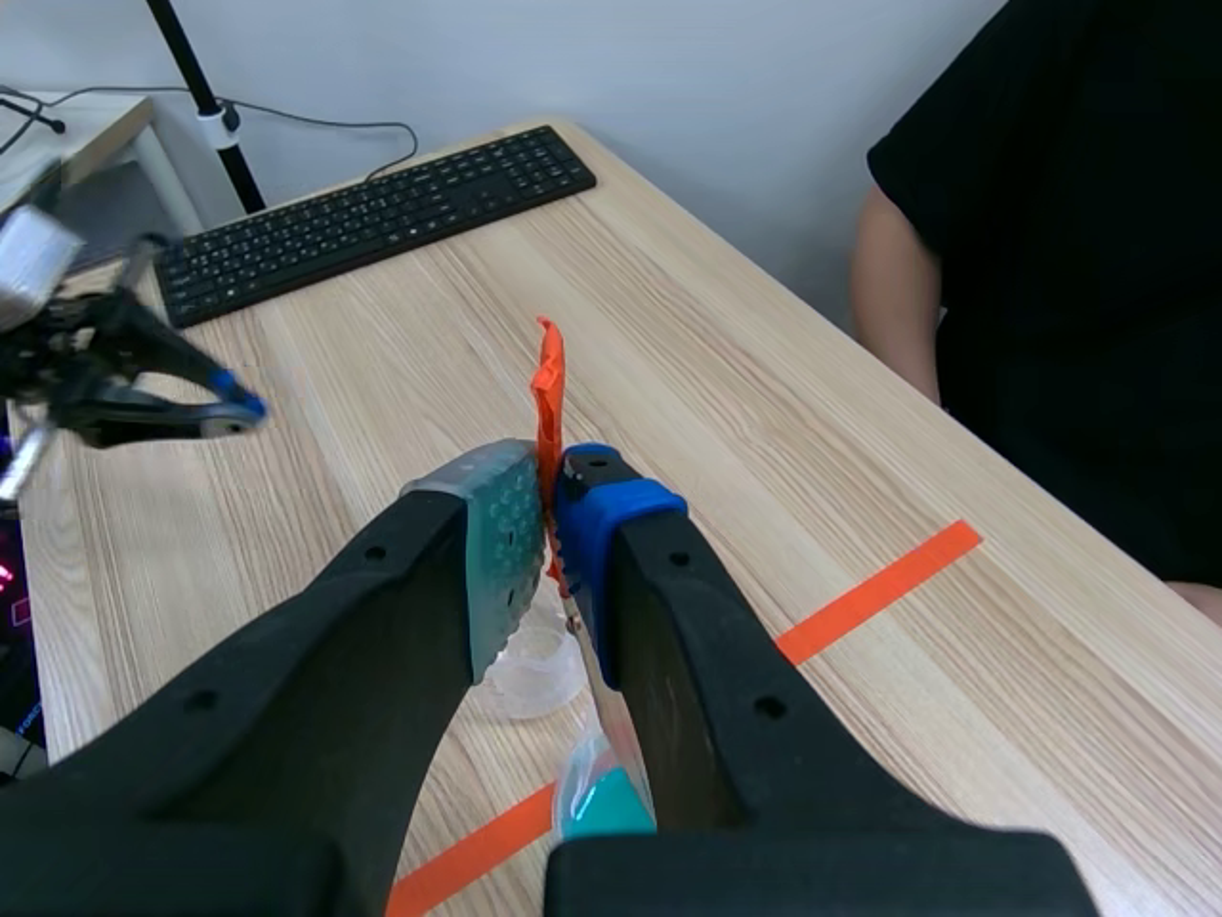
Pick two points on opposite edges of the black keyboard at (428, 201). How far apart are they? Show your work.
True size ≈ 41.6 cm
Endpoints: (161, 291), (574, 153)
Size in the image = √((574 - 161)² + (291 - 153)²) = 435 px
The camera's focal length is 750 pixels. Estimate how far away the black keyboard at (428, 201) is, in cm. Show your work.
Depth = focal length × true size / size in the image = 750 × 41.6 / 435 = 71.7 cm
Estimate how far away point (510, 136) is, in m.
0.798
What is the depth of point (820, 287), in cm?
99.3
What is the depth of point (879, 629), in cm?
44.7
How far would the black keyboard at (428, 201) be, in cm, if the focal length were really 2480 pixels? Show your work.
Depth = focal length × true size / size in the image = 2480 × 41.6 / 435 = 237.2 cm
